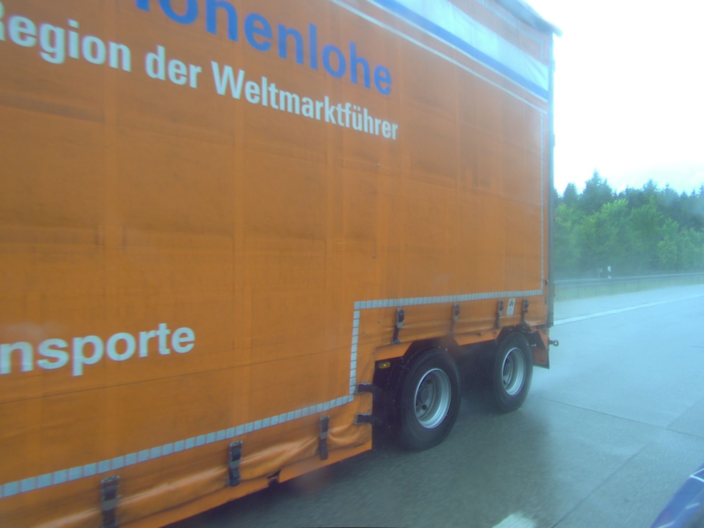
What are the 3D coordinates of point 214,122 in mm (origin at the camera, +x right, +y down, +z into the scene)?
(-713, -707, 2255)

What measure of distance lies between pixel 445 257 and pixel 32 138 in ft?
8.69

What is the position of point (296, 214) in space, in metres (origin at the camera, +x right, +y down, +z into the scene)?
(-0.32, -0.28, 2.56)

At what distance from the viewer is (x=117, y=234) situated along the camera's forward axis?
6.58 feet

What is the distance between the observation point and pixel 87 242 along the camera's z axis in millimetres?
1927

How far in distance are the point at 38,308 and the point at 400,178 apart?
223cm

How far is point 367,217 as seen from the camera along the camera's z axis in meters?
2.92

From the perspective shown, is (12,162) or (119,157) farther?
(119,157)

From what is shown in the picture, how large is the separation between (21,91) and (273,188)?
46.4 inches

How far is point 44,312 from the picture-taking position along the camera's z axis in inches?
71.5

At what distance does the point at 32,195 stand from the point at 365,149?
1.84 m

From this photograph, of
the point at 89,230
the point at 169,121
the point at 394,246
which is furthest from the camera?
the point at 394,246

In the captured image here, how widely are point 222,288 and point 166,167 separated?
2.12 ft

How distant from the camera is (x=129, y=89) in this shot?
6.61 feet

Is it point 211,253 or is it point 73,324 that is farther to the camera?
point 211,253

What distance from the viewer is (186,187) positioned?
2.20 meters

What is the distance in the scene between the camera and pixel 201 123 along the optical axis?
222 cm

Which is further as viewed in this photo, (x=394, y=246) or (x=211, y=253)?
(x=394, y=246)

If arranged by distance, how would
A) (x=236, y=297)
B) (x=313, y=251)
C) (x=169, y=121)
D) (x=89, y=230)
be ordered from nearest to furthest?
(x=89, y=230)
(x=169, y=121)
(x=236, y=297)
(x=313, y=251)

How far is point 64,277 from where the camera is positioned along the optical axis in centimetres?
187

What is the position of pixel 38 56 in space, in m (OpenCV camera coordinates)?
(-1.30, -0.83, 1.81)

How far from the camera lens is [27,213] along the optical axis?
70.5 inches

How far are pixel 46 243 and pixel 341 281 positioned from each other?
157 cm
